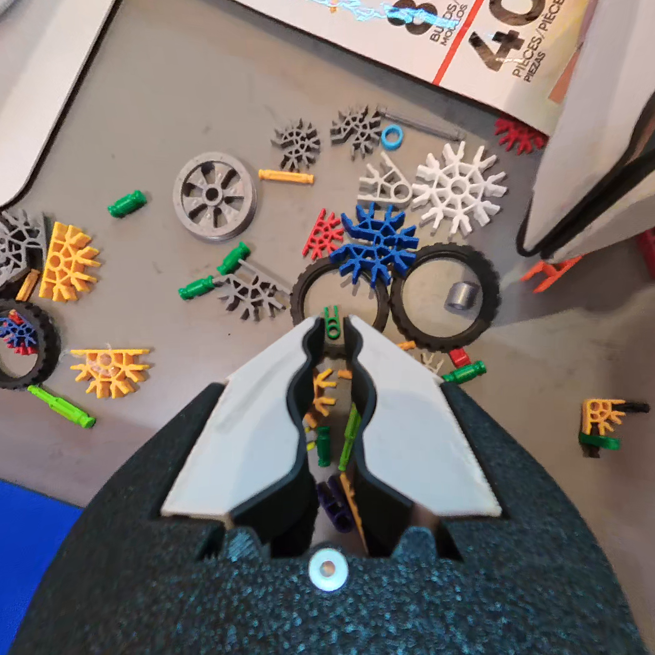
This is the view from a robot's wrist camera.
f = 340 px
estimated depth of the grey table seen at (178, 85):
6.8 inches
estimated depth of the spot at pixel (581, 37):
5.2 inches
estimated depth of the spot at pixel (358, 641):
1.6 inches
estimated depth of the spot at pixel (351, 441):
5.7 inches
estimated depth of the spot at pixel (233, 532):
2.2 inches
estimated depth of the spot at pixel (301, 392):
3.9 inches
